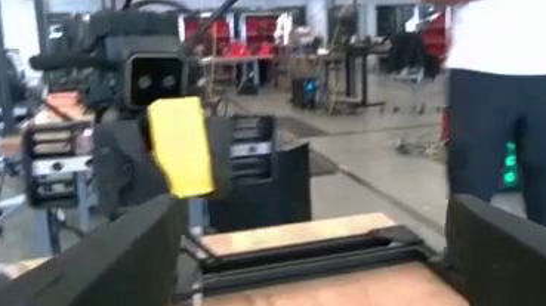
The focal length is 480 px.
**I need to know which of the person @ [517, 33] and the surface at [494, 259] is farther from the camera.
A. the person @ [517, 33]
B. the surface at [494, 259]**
A. the person @ [517, 33]

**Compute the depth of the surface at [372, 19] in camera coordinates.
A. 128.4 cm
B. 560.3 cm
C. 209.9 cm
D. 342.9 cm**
B. 560.3 cm

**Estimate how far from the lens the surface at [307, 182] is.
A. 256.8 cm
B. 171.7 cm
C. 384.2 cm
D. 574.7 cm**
A. 256.8 cm

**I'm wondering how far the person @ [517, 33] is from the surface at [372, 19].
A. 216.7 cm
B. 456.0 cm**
B. 456.0 cm

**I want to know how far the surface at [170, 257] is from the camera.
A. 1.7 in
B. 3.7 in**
B. 3.7 in

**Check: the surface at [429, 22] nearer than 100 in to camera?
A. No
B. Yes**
A. No

